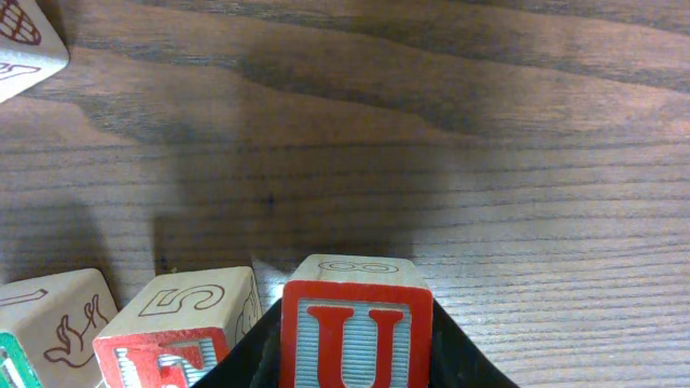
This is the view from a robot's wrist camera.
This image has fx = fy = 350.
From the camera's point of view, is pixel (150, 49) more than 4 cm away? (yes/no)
Yes
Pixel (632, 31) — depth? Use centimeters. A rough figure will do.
10 cm
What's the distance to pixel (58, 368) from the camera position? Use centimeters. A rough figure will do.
8 cm
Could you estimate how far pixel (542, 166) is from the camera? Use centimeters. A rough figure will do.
11 cm
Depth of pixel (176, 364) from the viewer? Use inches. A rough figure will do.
3 in
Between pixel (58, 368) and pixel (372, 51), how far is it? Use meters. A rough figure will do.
0.11 m
